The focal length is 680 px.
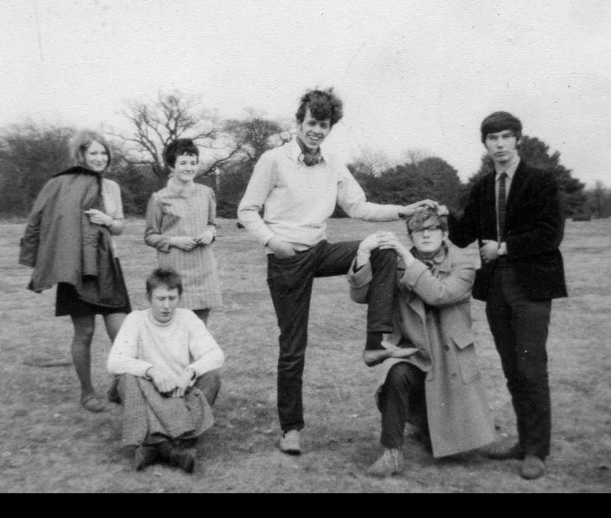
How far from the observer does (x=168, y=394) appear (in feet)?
13.7

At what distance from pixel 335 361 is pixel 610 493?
3540 mm

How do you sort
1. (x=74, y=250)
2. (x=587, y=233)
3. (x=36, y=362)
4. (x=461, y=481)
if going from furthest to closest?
(x=587, y=233)
(x=36, y=362)
(x=74, y=250)
(x=461, y=481)

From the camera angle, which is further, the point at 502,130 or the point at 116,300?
the point at 116,300

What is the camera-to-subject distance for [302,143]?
4281 millimetres

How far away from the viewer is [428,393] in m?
4.08

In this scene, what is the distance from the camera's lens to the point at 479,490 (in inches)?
145

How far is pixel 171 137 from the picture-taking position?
3259 centimetres

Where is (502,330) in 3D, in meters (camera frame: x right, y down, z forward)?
(1.22, 0.44, 4.20)

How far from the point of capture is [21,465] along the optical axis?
13.3ft

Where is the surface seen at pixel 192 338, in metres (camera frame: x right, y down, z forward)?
(-0.75, 0.53, 4.49)

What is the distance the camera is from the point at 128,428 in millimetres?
4016

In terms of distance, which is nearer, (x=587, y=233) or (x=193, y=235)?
(x=193, y=235)

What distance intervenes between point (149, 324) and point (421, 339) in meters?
1.77

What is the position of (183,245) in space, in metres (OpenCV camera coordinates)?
(-0.92, -0.11, 5.13)

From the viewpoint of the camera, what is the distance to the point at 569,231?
23.4 meters

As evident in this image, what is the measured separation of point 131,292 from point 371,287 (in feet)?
26.9

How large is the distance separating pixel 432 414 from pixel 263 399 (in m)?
1.88

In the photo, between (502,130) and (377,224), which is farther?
(377,224)

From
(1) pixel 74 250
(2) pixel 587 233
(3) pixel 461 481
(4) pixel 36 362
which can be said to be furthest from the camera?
(2) pixel 587 233

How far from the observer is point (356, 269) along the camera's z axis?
3.97 meters

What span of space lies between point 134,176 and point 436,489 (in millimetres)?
31485

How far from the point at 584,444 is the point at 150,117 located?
30.6 m
